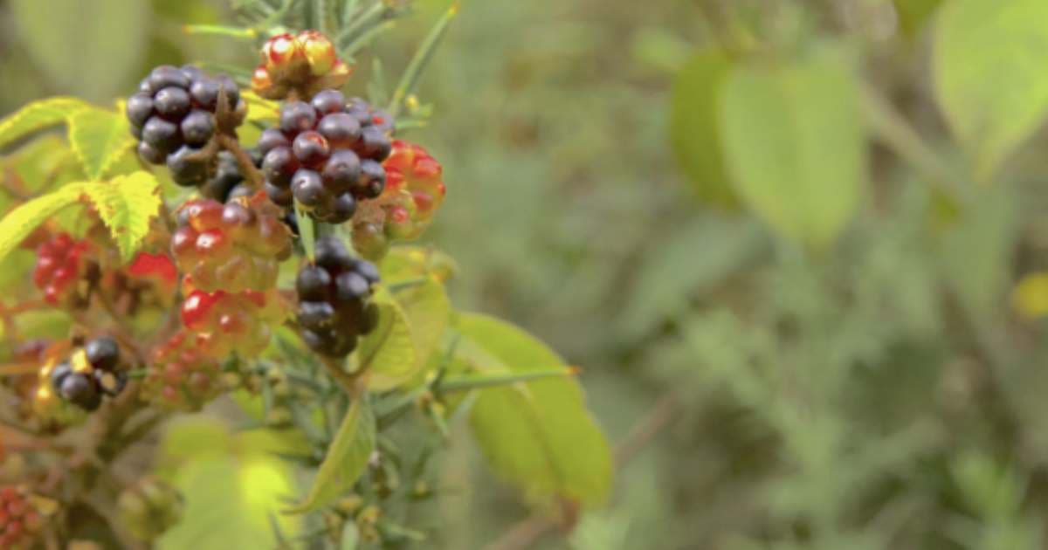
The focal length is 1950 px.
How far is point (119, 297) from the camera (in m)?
0.276
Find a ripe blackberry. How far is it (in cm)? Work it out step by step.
Pixel: (326, 155)
Edge pixels: (266, 190), (389, 117)
Span in the image = sqrt((389 - 266)^2 + (190 - 117)^2) = 143 px
Actual span ≈ 1.8 cm
Depth = focal length * actual span / span in the image = 1950 * 1.8 / 143 = 24.5 cm
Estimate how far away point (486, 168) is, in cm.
54.5
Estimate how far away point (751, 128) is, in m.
0.442
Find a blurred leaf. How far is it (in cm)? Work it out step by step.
Pixel: (796, 145)
Edge pixels: (782, 65), (816, 247)
Span in the image = sqrt((816 - 782)^2 + (247 - 65)^2) = 185 px
Actual span ≈ 4.2 cm
Depth = focal length * actual span / span in the image = 1950 * 4.2 / 185 = 44.3 cm
